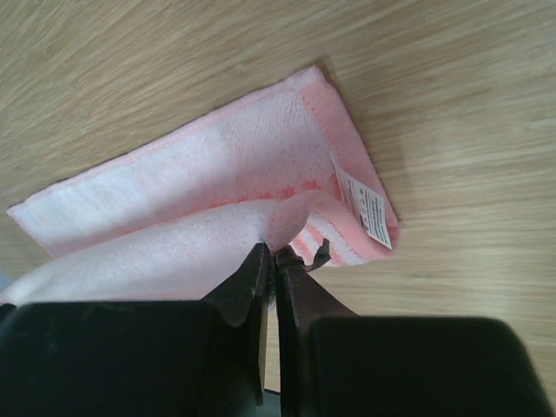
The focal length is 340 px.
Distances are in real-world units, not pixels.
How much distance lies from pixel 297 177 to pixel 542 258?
0.129 m

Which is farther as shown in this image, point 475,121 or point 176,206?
point 176,206

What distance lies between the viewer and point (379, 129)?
0.157 metres

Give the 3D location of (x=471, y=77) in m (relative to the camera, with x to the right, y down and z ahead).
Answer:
(0.073, -0.050, 0.129)

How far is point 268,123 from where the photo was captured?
18.1 cm

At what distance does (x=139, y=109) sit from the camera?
8.46 inches

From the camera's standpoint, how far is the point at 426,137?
15.0 cm

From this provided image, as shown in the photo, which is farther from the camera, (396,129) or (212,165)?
(212,165)

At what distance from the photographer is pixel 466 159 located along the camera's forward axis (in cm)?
14.9

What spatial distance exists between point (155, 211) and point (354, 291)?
0.559ft

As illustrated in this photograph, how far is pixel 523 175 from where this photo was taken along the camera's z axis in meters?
0.143

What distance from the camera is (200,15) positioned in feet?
0.519

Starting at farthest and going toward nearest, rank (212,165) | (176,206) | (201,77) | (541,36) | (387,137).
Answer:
(176,206) → (212,165) → (201,77) → (387,137) → (541,36)

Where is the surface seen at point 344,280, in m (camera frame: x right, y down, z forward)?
(0.045, 0.050, 0.237)

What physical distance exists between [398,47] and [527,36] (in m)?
0.042

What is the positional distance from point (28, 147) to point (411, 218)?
32.9 centimetres

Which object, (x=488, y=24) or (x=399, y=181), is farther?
(x=399, y=181)

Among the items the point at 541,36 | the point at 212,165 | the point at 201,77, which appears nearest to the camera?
the point at 541,36

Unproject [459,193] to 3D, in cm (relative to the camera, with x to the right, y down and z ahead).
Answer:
(8.5, -0.7, 16.1)

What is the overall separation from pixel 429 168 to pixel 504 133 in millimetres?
33

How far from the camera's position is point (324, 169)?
0.604ft

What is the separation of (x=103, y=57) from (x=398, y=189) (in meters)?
0.185

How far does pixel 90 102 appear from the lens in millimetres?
231
